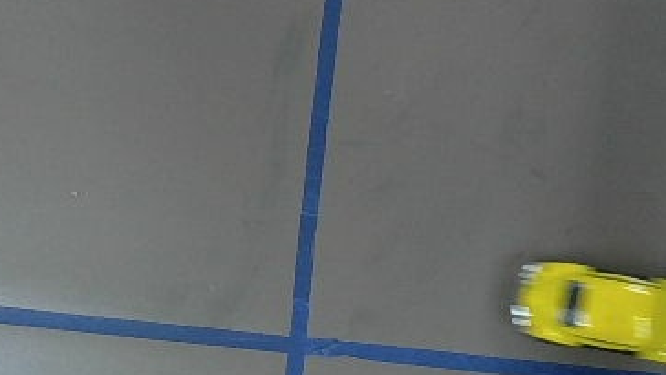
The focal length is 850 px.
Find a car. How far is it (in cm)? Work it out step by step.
Pixel: (571, 304)
Edges: (606, 347), (618, 275)
Span in pixels = √((618 - 606)² + (347 - 275)²) = 73 px
Actual span ≈ 4.2 cm
Distance = focal length × actual span / span in pixels = 850 × 4.2 / 73 = 48.9 cm
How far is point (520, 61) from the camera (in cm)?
49.4
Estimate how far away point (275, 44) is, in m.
0.490
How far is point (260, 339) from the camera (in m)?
0.501
